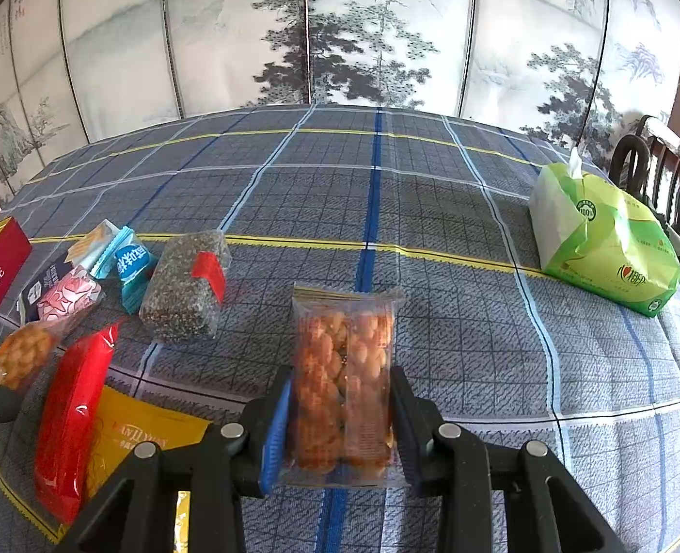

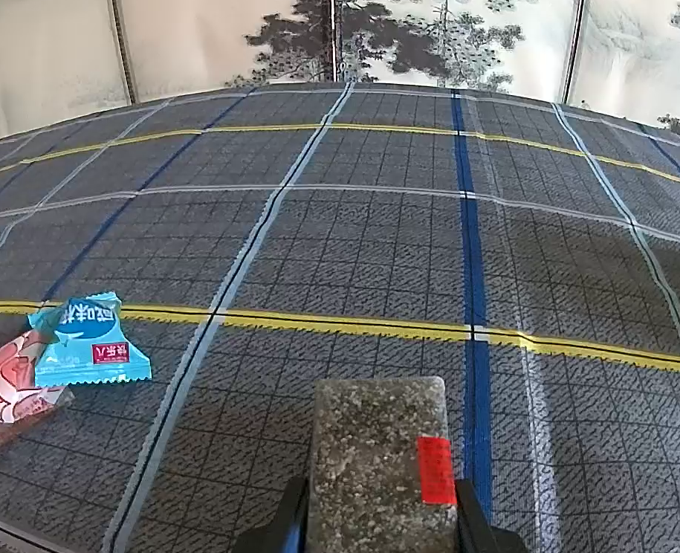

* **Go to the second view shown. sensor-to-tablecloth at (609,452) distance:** 4.8 inches
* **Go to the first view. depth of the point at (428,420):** 3.2 inches
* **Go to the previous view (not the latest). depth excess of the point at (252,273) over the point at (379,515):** 3.4 inches
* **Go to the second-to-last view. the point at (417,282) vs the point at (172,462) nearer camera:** the point at (172,462)
